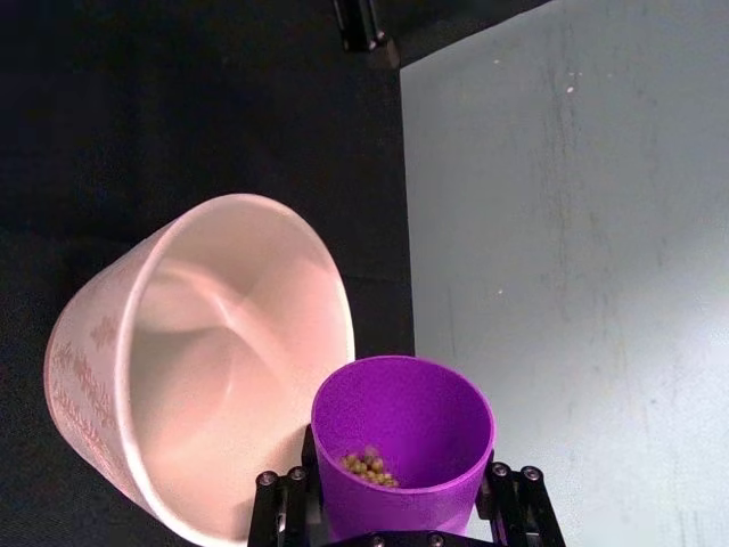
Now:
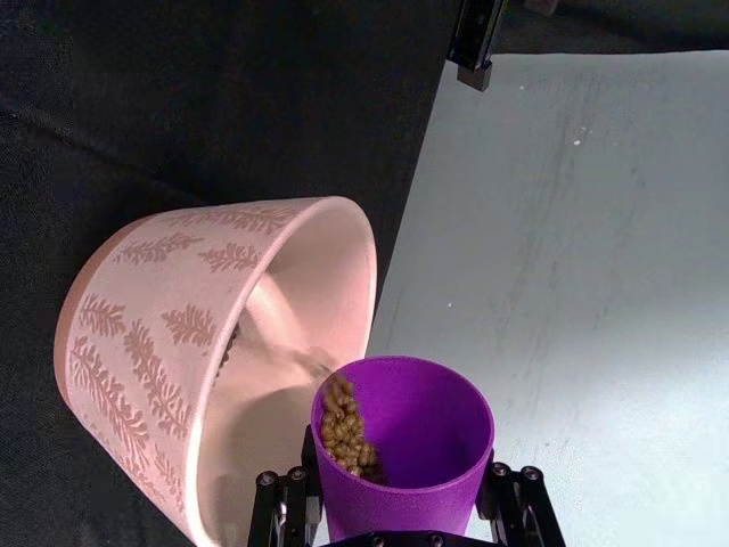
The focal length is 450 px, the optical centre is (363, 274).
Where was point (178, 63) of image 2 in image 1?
[91, 138]
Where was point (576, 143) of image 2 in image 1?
[569, 90]
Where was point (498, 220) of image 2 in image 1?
[518, 193]
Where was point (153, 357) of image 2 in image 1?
[87, 369]
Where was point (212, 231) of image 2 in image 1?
[127, 256]
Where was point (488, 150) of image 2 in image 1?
[485, 132]
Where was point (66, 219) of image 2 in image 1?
[23, 288]
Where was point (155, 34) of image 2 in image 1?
[59, 121]
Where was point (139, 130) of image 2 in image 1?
[71, 201]
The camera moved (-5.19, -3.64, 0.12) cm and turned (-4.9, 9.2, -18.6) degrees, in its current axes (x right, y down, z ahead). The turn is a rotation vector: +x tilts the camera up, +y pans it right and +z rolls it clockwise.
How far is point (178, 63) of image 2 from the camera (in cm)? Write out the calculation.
Same point in image 1: (91, 138)
Lens distortion: small
Corrected for the turn = (91, 138) rotated by (4.9, -9.2, 18.6) degrees = (45, -30)
Shift in x = 45 - 178 = -133 px
Pixels from centre = 45 - 363 = -318 px
Depth = (focal length · move right - pixels from centre · move ahead) / shift = (450 · (-5.19) - (-318) · 0.12) / (-133) = (-2335.5 - (-38.16)) / (-133) = -2297.34 / (-133) = 17.3 cm
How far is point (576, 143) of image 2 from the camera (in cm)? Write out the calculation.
Same point in image 1: (569, 90)
Lens distortion: small
Corrected for the turn = (569, 90) rotated by (4.9, -9.2, 18.6) degrees = (544, 121)
Shift in x = 544 - 576 = -32 px
Pixels from centre = 544 - 363 = 181 px
Depth = (focal length · move right - pixels from centre · move ahead) / shift = (450 · (-5.19) - 181 · 0.12) / (-32) = (-2335.5 - 21.72) / (-32) = -2357.22 / (-32) = 73.7 cm
